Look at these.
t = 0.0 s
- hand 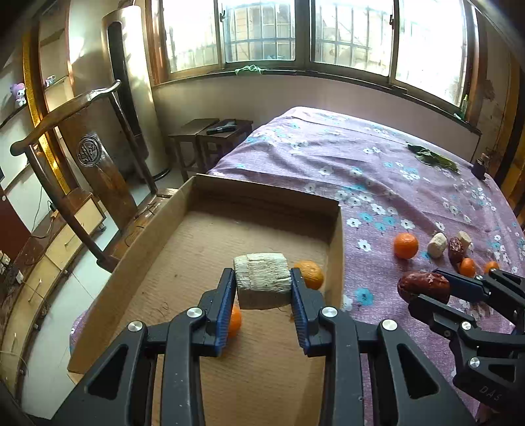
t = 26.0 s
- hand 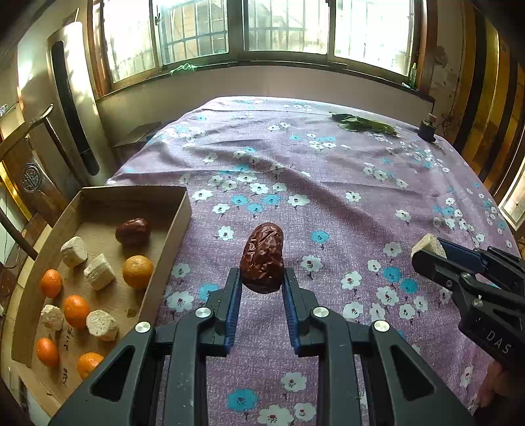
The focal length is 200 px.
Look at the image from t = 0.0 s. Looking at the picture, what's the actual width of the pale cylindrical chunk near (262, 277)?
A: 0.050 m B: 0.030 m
B
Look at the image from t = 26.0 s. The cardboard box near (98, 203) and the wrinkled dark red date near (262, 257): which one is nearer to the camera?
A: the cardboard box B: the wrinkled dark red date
B
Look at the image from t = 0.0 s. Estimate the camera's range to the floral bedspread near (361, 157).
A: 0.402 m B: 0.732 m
A
